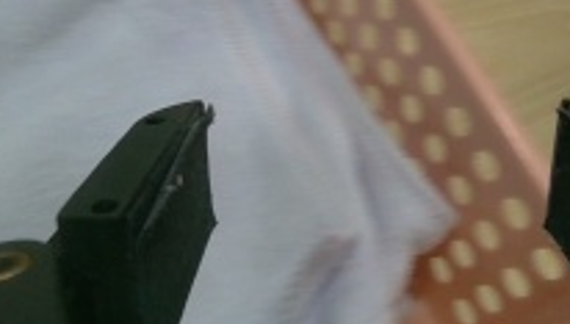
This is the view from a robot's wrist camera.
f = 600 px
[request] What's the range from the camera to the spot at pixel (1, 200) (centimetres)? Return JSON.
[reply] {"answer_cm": 18.4}
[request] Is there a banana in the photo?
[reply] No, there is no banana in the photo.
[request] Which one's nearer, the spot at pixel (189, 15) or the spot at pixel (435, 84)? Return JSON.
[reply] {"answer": "spot at pixel (435, 84)"}
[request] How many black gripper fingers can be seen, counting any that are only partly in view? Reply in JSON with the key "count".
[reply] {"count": 2}
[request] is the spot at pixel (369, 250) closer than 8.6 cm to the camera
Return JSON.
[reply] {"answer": false}
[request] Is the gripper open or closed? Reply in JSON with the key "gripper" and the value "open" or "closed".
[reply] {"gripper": "open"}
